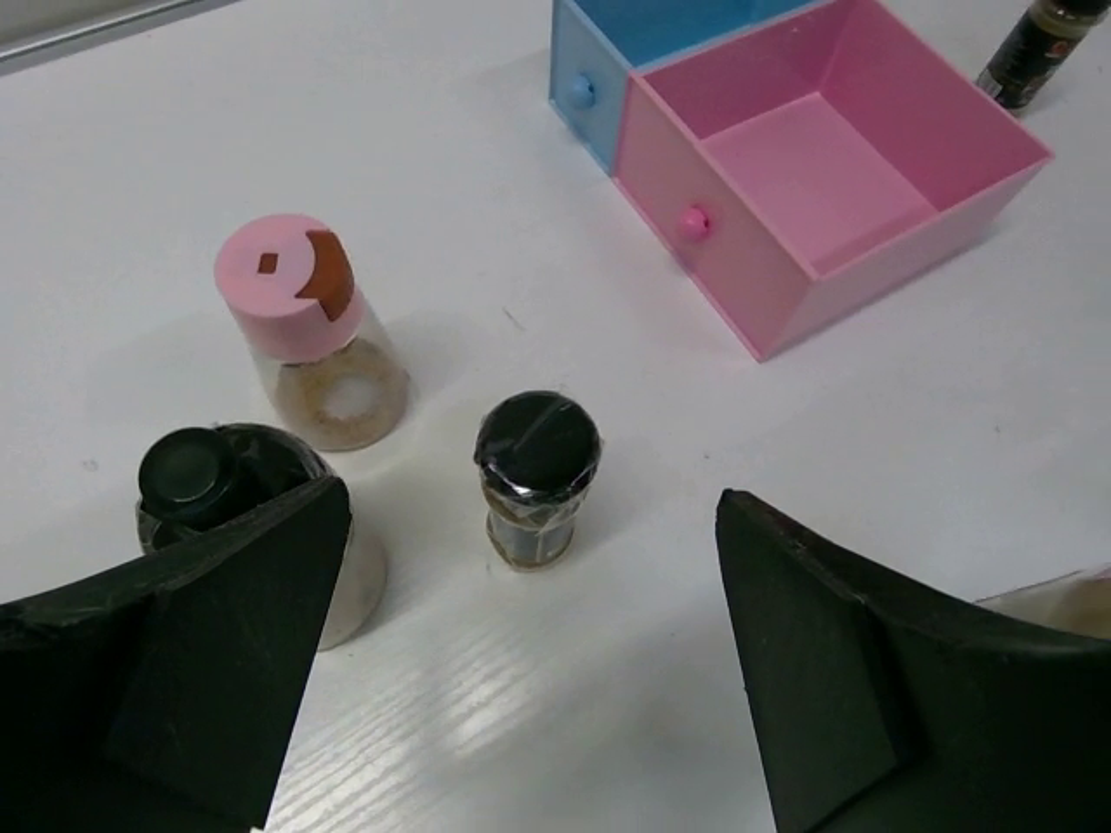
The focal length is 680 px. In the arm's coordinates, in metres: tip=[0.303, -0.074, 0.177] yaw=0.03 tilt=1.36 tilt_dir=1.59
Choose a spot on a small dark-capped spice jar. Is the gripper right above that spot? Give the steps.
Small dark-capped spice jar: at (539, 450)
Going straight down, the gripper lands at: (524, 634)
Gap right in the picture: about 0.003 m
Gap up in the picture: about 0.040 m
Picture right, in the arm's axes = (cos(yaw), sin(yaw)) = (cos(0.03), sin(0.03)) = (1.000, 0.030)
Picture up, in the arm's axes = (-sin(yaw), cos(yaw)) = (-0.030, 1.000)
Move = gap right * picture right + gap up * picture up = 0.003 * (1.000, 0.030) + 0.040 * (-0.030, 1.000) = (0.002, 0.040) m
New position = tip + move = (0.303, -0.074) + (0.002, 0.040) = (0.305, -0.034) m
Length of the move = sqrt(0.002^2 + 0.040^2) = 0.040 m
Lined up (within 0.02 m)? 0.040 >= 0.02, so no
